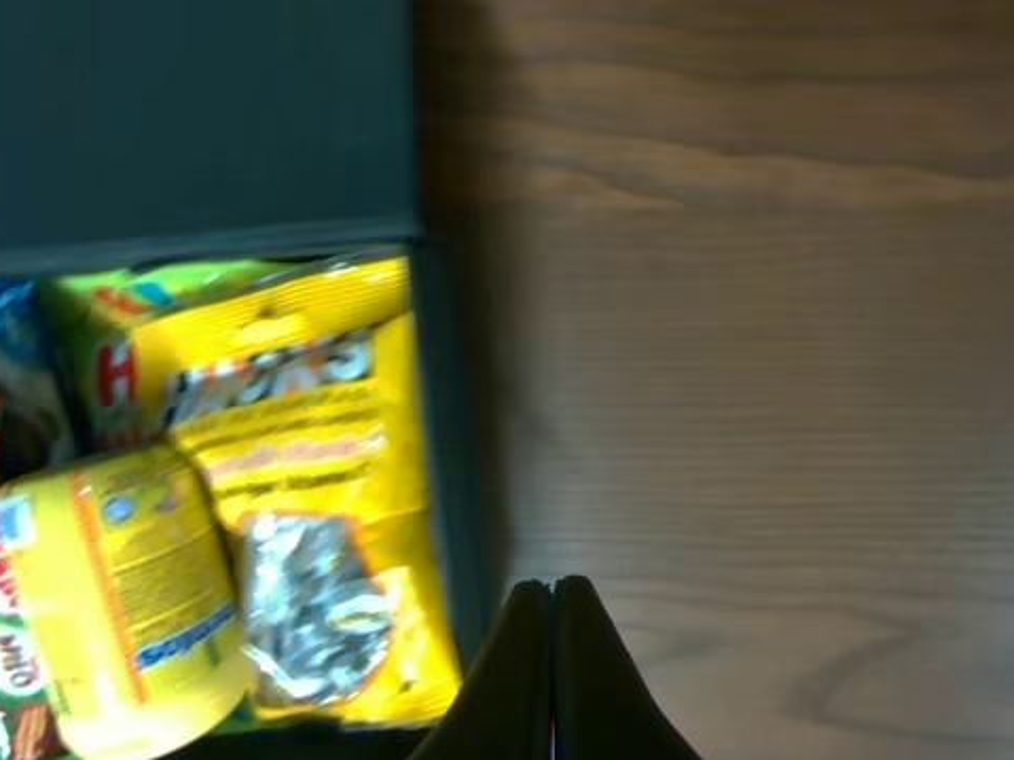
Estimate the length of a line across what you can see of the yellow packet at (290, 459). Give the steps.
Actual span ≈ 14.1 cm
Edges: (266, 291), (329, 716)
Apparent span = √((329 − 266)² + (716 − 291)²) = 430 px
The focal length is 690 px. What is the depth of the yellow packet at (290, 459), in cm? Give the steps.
Distance = focal length × actual span ÷ apparent span = 690 × 14.1 ÷ 430 = 22.6 cm
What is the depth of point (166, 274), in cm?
23.1
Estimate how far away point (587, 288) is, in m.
0.27
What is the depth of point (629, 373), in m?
0.27
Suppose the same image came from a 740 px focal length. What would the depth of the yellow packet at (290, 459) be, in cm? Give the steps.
Distance = focal length × actual span ÷ apparent span = 740 × 14.1 ÷ 430 = 24.3 cm
